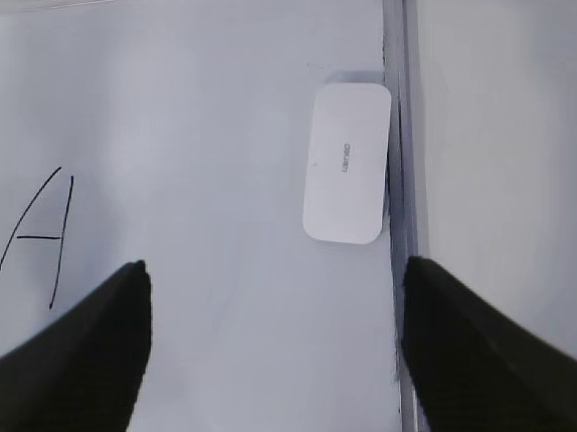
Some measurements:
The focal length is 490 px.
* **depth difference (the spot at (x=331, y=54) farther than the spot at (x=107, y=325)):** 35 cm
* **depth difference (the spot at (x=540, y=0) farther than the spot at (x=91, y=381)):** 32 cm
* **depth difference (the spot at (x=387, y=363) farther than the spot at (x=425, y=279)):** 29 cm
